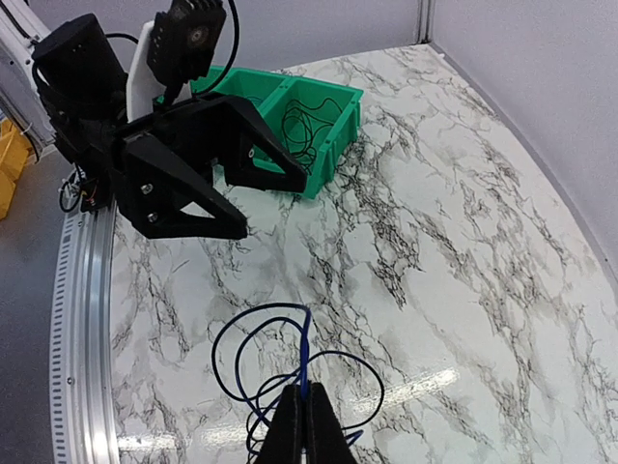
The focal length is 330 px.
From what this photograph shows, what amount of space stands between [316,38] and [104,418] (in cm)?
82.3

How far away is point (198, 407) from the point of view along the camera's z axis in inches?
13.21

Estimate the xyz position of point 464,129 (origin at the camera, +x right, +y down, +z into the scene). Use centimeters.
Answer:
(28.1, -17.2, 50.8)

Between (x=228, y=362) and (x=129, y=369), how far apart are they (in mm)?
138

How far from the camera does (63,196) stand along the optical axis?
1.815ft

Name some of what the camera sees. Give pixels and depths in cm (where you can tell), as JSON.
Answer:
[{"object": "green bin", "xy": [328, 148], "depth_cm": 41.2}, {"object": "blue cable", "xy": [259, 327]}]

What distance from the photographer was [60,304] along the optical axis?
1.403 ft

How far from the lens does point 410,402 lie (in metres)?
0.313

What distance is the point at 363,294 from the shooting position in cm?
38.6

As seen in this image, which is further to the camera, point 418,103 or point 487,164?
point 418,103

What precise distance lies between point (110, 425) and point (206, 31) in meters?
0.441

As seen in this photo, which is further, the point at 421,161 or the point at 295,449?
the point at 421,161

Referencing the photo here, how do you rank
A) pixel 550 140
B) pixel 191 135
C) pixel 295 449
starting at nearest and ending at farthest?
pixel 295 449 → pixel 191 135 → pixel 550 140

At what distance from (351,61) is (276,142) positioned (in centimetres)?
55.4

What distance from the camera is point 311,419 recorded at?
7.2 centimetres

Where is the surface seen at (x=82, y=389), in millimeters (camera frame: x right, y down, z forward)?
(-301, 219, 355)

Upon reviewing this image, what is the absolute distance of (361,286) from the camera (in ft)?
1.285

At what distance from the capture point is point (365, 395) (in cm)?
32.4
